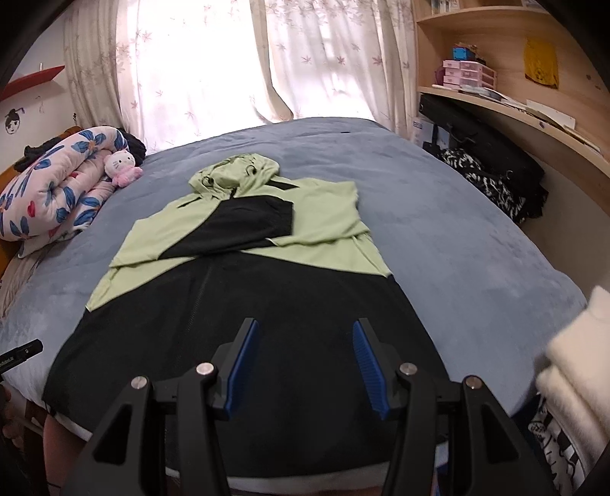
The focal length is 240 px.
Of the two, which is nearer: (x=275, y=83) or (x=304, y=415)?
(x=304, y=415)

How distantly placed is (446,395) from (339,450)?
150mm

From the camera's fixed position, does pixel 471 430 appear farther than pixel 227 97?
No

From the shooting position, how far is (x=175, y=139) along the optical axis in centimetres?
117.8

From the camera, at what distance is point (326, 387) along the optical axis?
20.5 centimetres

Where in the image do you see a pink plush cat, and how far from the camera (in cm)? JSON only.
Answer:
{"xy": [122, 166], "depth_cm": 77.5}

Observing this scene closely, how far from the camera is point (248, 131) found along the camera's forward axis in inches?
44.92

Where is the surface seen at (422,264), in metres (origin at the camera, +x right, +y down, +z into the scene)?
(0.181, 0.002, 0.332)

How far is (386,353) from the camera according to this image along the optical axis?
0.086m

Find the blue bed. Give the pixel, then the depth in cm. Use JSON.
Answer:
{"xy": [458, 237], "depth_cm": 37.6}

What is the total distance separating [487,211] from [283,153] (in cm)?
67.7

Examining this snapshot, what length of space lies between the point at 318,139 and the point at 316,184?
42.6 centimetres

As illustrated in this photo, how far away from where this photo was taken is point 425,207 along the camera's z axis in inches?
18.12

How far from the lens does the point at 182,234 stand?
44.7 cm

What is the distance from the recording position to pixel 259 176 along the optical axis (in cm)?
58.4

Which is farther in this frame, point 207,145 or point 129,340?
point 207,145

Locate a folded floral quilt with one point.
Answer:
[53,191]

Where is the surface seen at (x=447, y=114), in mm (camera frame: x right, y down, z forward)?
(693, -727, 816)

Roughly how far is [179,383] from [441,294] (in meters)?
0.316

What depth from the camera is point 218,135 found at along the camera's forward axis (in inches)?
48.99
